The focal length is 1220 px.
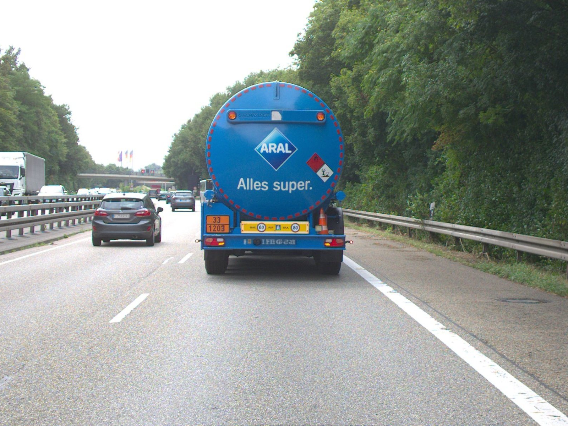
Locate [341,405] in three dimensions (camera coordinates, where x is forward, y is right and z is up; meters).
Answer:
(8.74, 0.41, -1.37)

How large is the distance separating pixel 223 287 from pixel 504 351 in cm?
822

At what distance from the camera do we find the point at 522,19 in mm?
25204

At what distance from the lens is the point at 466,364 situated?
35.7 ft

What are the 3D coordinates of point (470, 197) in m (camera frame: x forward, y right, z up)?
(42.72, 6.58, 0.54)

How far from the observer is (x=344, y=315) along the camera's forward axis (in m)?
15.1

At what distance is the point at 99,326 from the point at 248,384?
4.38 m

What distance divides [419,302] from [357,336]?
4169 mm

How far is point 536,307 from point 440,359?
5370 mm

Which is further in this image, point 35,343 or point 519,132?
point 519,132

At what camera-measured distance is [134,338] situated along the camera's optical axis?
41.5 feet

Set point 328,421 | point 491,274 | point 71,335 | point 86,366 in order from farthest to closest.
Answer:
point 491,274 > point 71,335 > point 86,366 > point 328,421

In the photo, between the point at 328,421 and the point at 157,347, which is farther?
the point at 157,347

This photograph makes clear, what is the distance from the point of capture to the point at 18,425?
797cm

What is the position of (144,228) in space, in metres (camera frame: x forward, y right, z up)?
(32.07, -3.68, -0.41)

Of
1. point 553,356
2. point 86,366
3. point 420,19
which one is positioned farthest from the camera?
point 420,19

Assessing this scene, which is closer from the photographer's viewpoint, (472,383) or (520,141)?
(472,383)

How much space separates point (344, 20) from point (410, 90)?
1036 inches

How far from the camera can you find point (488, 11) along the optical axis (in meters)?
24.8

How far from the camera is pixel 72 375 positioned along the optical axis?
10.1 metres

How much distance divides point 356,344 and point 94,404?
4223mm

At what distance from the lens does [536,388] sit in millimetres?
9586

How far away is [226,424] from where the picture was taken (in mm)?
8095
